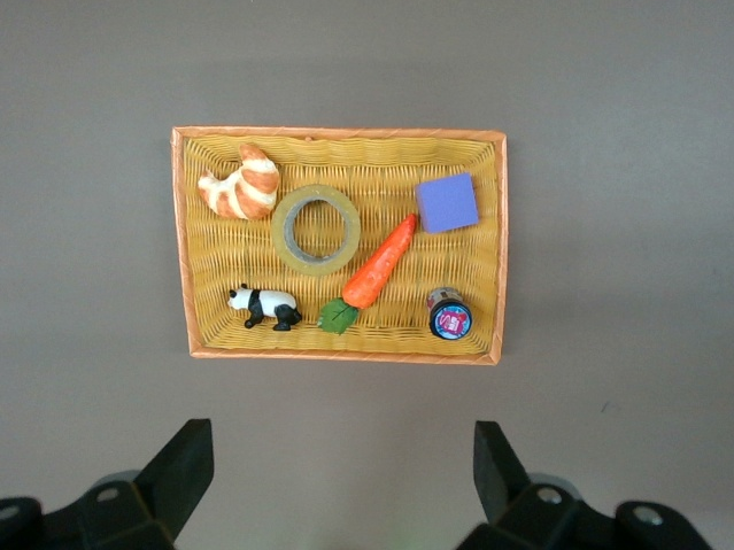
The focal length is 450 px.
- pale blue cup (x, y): No pale blue cup in this image.
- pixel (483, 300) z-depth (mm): 568
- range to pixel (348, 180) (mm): 590
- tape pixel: (316, 229)
